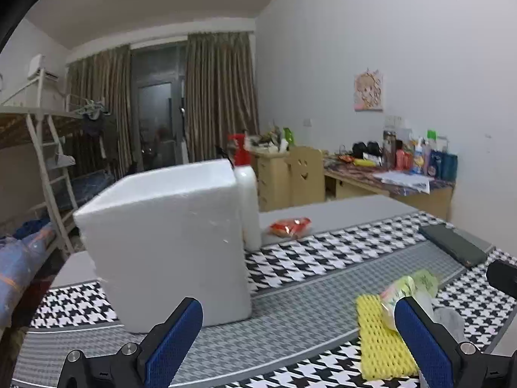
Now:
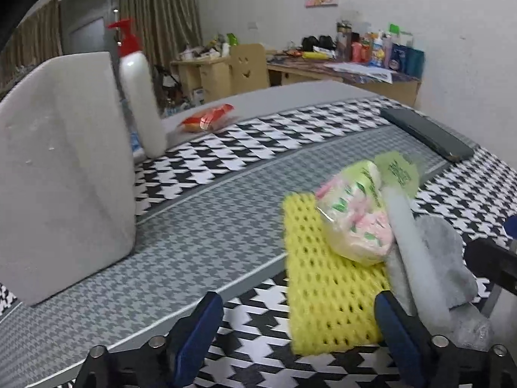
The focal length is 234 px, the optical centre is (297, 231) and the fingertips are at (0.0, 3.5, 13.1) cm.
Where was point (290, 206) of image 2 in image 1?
[361, 301]
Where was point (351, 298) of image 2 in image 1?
[395, 351]
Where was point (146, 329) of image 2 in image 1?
[271, 363]
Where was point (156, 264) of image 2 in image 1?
[270, 327]
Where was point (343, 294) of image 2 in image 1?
[391, 349]
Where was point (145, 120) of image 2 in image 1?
[248, 221]
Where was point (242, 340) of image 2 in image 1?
[333, 372]
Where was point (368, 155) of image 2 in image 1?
[408, 268]
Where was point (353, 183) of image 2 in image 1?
[399, 289]
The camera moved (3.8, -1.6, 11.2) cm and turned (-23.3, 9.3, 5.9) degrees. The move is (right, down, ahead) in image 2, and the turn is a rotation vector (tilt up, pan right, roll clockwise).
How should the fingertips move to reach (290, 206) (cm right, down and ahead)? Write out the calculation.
In image 1: (361, 301)
Lens distortion: too large to triangulate
Depth ≈ 16.5 cm
Right of the camera = (x - centre x) * depth / focal length = (290 - 297) * 16.5 / 234 = -0.5 cm
Down from the camera = (y - centre y) * depth / focal length = (206 - 231) * 16.5 / 234 = -1.8 cm
From the fingertips = (right, down, depth) - fingertips = (-0.5, -1.8, 16.5) - (0.0, 3.5, 13.1) = (-0.5, -5.3, 3.4) cm
Between the fingers? no
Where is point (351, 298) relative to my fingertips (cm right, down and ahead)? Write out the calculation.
In image 1: (395, 351)
Lens distortion: too large to triangulate
Depth ≈ 12.1 cm
Right of the camera ≈ 2.9 cm
Down from the camera ≈ 3.6 cm
From the fingertips = (right, down, depth) - fingertips = (2.9, 3.6, 12.1) - (0.0, 3.5, 13.1) = (2.9, 0.1, -1.0) cm
Between the fingers? maybe
